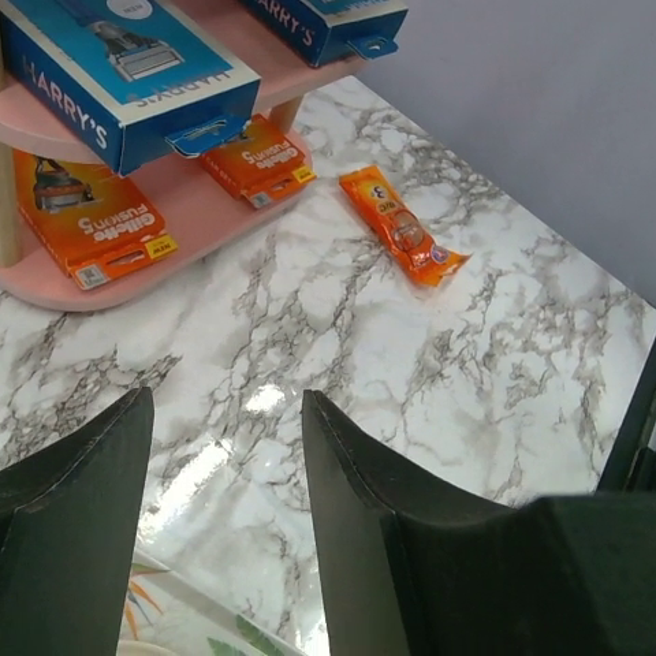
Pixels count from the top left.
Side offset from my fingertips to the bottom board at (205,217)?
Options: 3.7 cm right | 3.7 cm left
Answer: 3.7 cm left
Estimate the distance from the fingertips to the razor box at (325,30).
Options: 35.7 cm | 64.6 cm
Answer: 35.7 cm
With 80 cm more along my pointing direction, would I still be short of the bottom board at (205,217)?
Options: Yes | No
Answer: No
